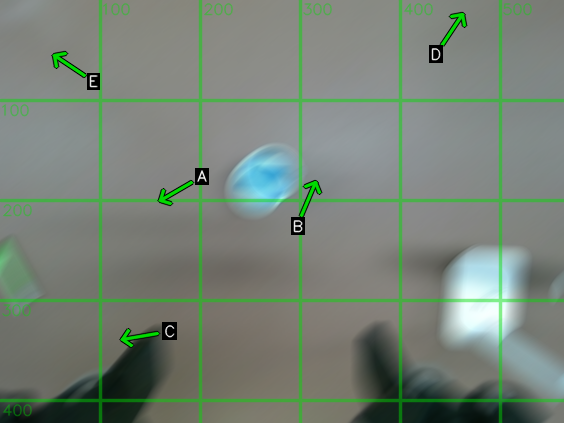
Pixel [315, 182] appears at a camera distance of sixty-two centimetres.
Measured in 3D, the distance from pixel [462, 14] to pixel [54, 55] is seventy-two centimetres.
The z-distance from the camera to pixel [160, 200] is sixty-three centimetres.
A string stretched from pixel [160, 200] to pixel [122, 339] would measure twenty-eight centimetres.
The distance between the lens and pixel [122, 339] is sixty-six centimetres.
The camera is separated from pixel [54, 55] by sixty centimetres.
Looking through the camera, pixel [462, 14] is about fifty-nine centimetres away.
